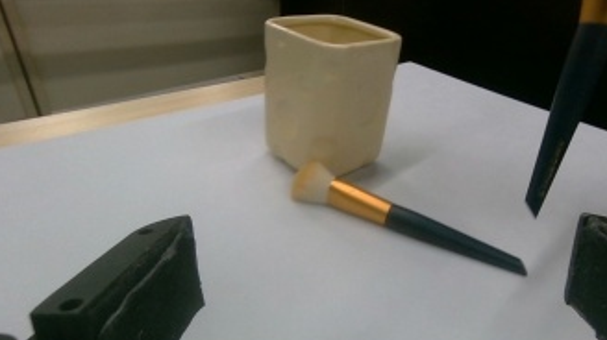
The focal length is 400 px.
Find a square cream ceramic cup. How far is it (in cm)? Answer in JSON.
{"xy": [334, 52], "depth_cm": 25.9}
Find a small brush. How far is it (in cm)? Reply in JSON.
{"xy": [317, 189], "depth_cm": 29.1}
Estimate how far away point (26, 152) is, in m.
0.312
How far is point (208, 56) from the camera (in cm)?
158.6
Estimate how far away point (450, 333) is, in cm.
21.8
